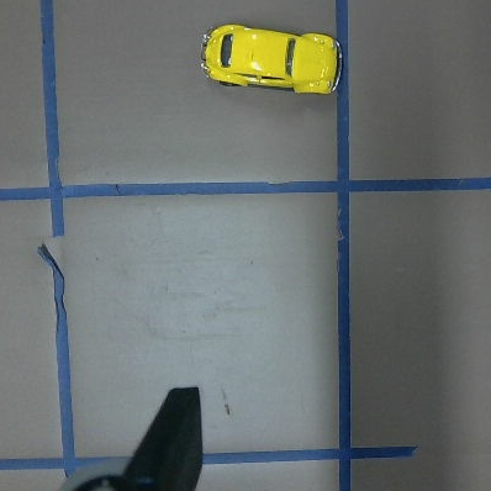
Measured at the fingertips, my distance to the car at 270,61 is 33.5 cm.
